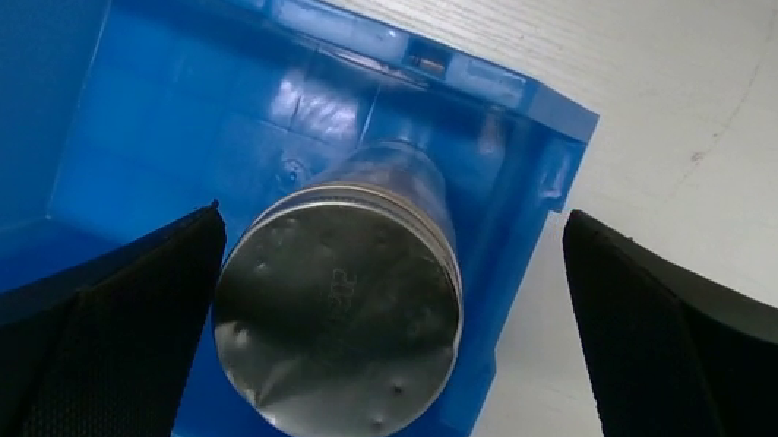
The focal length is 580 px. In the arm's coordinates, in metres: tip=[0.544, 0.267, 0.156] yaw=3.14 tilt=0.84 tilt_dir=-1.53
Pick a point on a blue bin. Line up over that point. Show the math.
Blue bin: pixel (138, 82)
Where the gripper would land: (391, 221)
Error right in the picture: about -0.135 m
Error up in the picture: about 0.046 m
Picture right, in the arm's axes = (cos(yaw), sin(yaw)) = (cos(3.14), sin(3.14)) = (-1.000, 0.002)
Picture up, in the arm's axes = (-sin(yaw), cos(yaw)) = (-0.002, -1.000)
Move = error right * picture right + error up * picture up = -0.135 * (-1.000, 0.002) + 0.046 * (-0.002, -1.000) = (0.135, -0.046) m
Goal = tip + move = (0.544, 0.267) + (0.135, -0.046) = (0.679, 0.221) m
Distance to move = sqrt(0.135^2 + (-0.046)^2) = 0.143 m
Lined up to begin with (within 0.02 m)? 0.143 >= 0.02, so no
